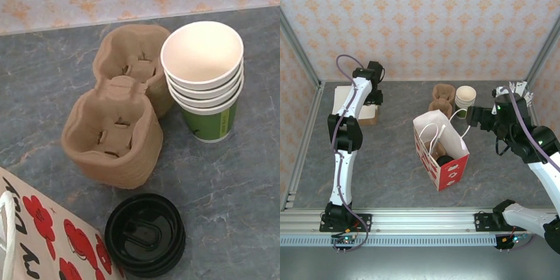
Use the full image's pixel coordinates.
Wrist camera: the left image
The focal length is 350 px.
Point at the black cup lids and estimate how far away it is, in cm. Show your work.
Location: (145, 234)
Opposite edges: (129, 197), (160, 275)
Apparent size = sqrt((160 - 129)^2 + (275 - 197)^2) = 84 px
Physical size ≈ 9.5 cm
Distance = focal length * physical size / apparent size = 350 * 9.5 / 84 = 39.6 cm
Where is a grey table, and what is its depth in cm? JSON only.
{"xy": [269, 213], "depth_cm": 43.2}
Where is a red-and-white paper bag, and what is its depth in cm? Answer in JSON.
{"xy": [74, 276], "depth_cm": 26.8}
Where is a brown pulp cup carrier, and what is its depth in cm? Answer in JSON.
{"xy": [119, 123], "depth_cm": 45.9}
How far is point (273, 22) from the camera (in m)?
0.58
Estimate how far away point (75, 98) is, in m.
0.58
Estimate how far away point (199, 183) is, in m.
0.47
